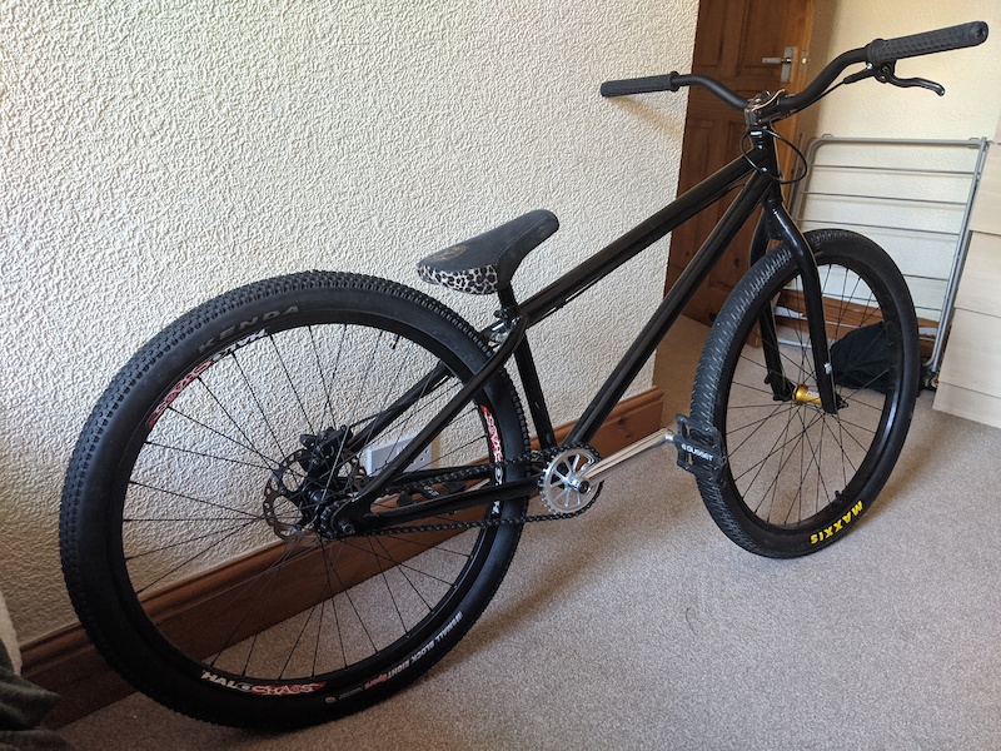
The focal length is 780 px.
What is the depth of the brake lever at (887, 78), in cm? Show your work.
Endpoints: (842, 79), (945, 91)
Real span ≈ 15.3 cm
Span in the image = √((945 - 842)² + (91 - 79)²) = 104 px
Distance from the camera = focal length · real span / span in the image = 780 · 15.3 / 104 = 114.8 cm
